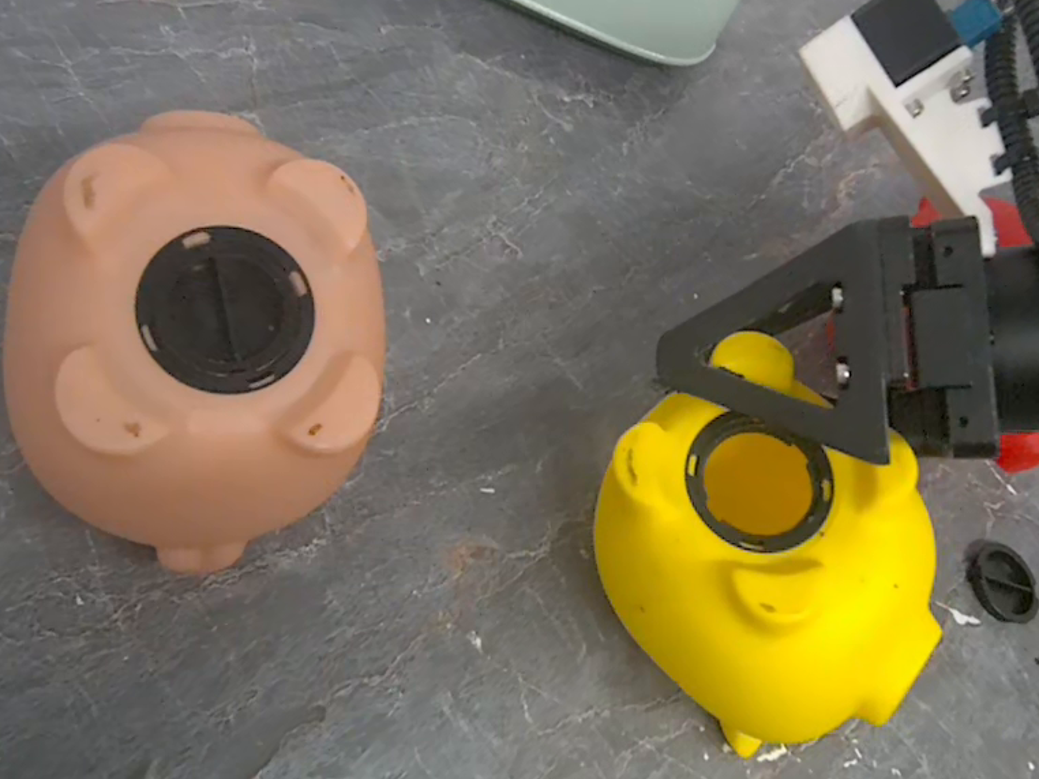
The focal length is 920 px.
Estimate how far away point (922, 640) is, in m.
0.291
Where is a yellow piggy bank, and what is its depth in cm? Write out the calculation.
Pixel: (765, 546)
Edges: (596, 551), (936, 622)
Size in pixels = √((936 - 596)² + (622 - 551)²) = 347 px
Actual size ≈ 11.1 cm
Depth = focal length · actual size / size in pixels = 920 · 11.1 / 347 = 29.4 cm
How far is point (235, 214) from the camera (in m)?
0.250
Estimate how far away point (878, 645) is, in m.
0.280
